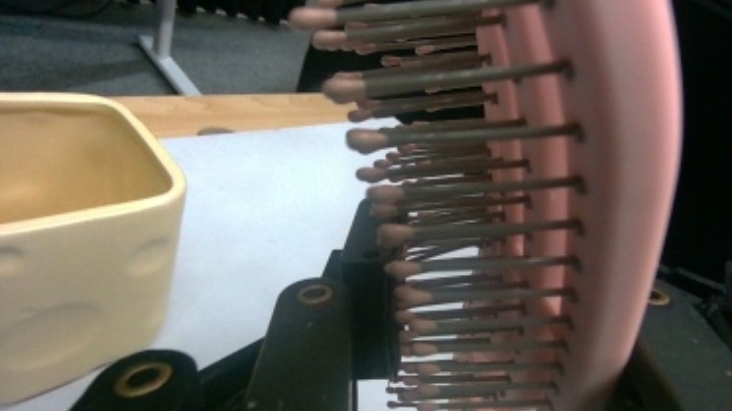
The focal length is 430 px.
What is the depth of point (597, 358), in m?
0.063
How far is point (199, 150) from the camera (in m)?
0.379
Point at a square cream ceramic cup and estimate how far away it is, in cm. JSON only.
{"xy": [79, 233], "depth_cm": 15.1}
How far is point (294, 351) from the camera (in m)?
0.061
